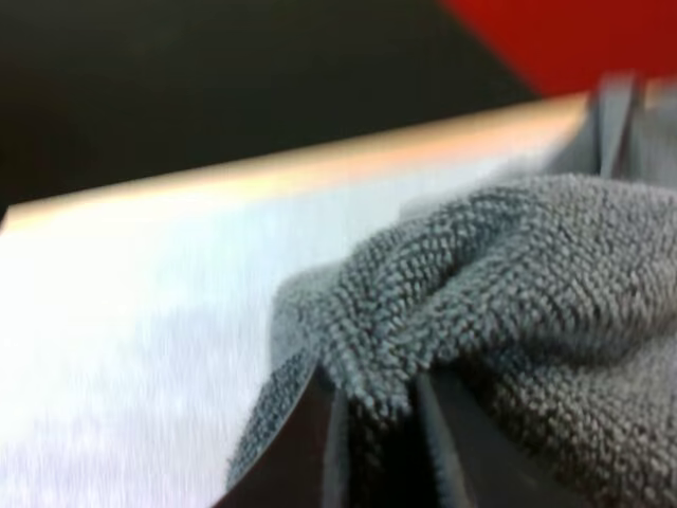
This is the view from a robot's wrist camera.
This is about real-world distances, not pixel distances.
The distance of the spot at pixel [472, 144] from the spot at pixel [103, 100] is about 68.7 cm.
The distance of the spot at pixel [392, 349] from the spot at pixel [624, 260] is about 4.5 cm.
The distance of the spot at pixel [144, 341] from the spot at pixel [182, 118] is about 48.8 cm.
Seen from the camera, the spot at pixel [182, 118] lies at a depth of 100.4 cm.
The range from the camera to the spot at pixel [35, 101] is 104.1 cm.
